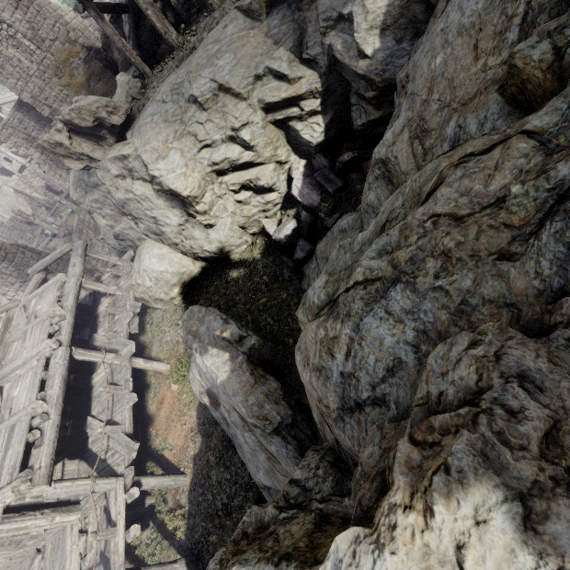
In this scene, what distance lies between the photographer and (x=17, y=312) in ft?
42.5

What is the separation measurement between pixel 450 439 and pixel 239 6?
1358cm

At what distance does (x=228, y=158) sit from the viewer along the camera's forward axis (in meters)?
10.7

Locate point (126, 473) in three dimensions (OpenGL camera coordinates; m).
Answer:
(-4.96, -5.91, -9.32)

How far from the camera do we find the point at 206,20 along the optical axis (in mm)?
11396

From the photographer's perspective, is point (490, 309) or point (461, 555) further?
point (490, 309)

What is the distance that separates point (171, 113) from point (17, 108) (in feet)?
70.2

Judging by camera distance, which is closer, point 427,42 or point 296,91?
point 427,42

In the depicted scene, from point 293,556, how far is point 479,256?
8.84 ft

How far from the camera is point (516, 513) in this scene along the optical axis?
1102 millimetres

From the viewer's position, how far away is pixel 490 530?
1.10 m

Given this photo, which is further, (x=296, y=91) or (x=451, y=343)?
(x=296, y=91)

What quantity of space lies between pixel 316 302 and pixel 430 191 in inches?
67.2

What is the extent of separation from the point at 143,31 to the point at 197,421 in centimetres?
1725

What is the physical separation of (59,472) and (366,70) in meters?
15.8

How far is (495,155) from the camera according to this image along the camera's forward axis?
2.61 metres

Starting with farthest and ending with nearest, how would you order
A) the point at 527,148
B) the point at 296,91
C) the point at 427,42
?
1. the point at 296,91
2. the point at 427,42
3. the point at 527,148

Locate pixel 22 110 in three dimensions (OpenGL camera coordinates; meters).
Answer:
(-20.45, 13.59, -22.98)

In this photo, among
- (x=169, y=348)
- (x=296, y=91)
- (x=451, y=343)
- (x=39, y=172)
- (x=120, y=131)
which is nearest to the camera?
(x=451, y=343)

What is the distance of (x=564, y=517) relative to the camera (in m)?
1.04

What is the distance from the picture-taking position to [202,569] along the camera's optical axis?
922cm

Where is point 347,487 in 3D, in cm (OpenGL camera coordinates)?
(63, -206, -300)

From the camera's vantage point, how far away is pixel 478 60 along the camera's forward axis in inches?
154
